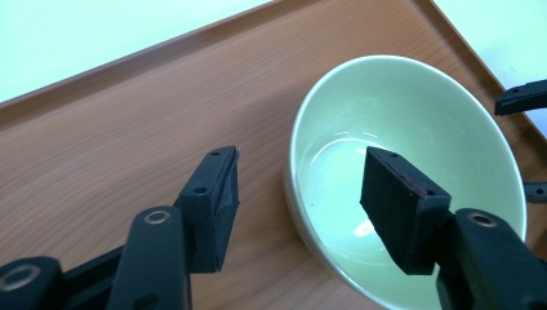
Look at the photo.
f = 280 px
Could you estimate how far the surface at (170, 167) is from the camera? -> 16.2 cm
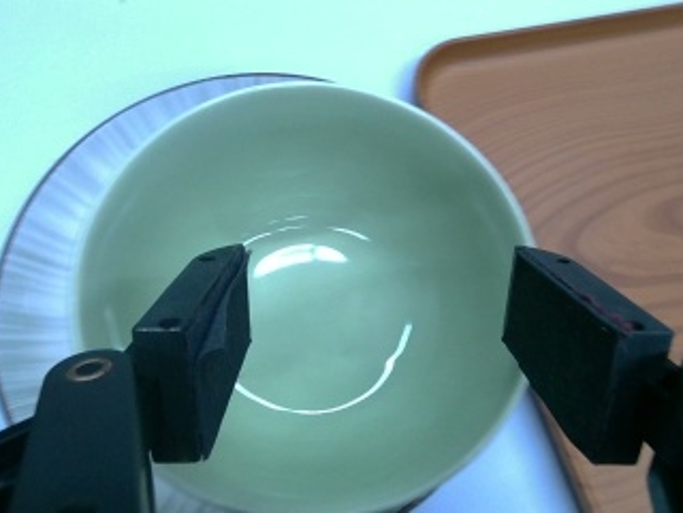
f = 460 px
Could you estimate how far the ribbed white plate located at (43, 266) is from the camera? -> 16.8 cm
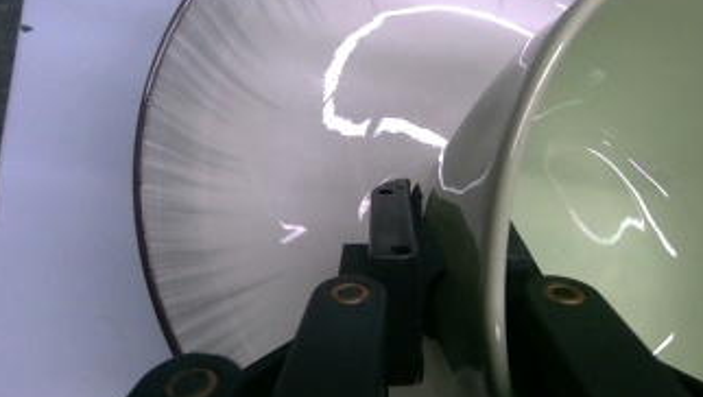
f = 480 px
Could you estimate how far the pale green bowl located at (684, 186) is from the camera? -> 12.1 cm
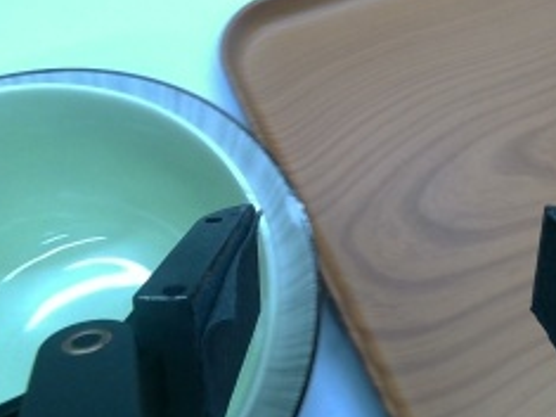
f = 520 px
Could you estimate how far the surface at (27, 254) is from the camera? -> 19.1 cm
